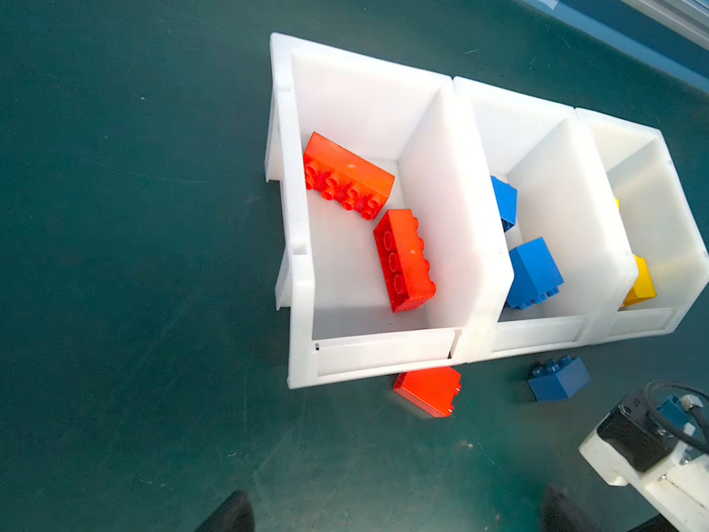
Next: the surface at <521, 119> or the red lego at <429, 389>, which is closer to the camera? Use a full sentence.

Comparing the surface at <521, 119> and the red lego at <429, 389>, the smaller distance from the camera belongs to the red lego at <429, 389>.

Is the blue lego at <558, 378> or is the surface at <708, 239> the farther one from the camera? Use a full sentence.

Of the blue lego at <558, 378> and the surface at <708, 239>, the one sitting further away is the surface at <708, 239>.

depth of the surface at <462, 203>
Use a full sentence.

The z-distance from the camera to the surface at <462, 203> is 222 mm.

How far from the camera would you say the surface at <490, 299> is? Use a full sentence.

Along the camera's viewing axis, the surface at <490, 299> is 208 mm out.

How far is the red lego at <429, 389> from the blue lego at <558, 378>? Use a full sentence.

From the red lego at <429, 389> to the blue lego at <558, 378> it is 105 mm.

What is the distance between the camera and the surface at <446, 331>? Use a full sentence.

The distance from the camera to the surface at <446, 331> is 216 mm.

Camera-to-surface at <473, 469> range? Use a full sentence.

From the viewpoint of this photo, the surface at <473, 469> is 236 mm away.

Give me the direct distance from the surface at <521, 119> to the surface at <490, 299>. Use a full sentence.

The direct distance between the surface at <521, 119> and the surface at <490, 299> works out to 152 mm.

